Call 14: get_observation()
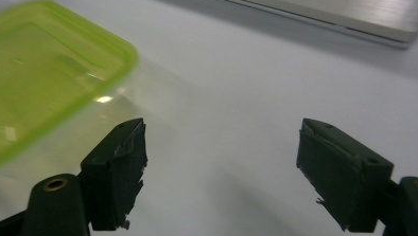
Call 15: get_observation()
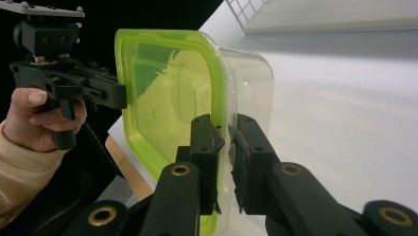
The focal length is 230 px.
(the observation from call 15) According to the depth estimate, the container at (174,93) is 0.185 m from the camera.
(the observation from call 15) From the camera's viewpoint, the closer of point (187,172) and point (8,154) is point (187,172).
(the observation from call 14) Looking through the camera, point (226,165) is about 0.154 m away.
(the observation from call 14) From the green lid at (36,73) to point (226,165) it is 0.205 m.
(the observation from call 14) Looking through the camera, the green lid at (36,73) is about 0.218 m away.
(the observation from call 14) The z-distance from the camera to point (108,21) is 0.269 m.
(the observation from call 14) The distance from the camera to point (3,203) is 0.144 m.
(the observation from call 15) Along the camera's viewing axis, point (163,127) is 0.211 m out.
